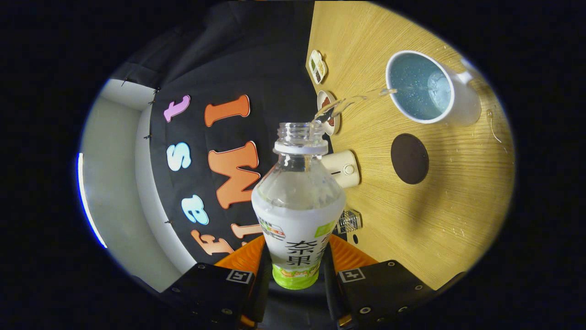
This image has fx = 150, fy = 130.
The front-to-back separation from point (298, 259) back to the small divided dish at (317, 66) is 32 cm.
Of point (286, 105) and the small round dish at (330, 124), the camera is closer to the small round dish at (330, 124).
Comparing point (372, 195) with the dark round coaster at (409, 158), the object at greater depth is point (372, 195).
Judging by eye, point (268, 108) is 68 cm from the camera.
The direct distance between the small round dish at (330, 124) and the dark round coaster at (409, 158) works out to 37 cm.
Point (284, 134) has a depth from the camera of 8 cm.
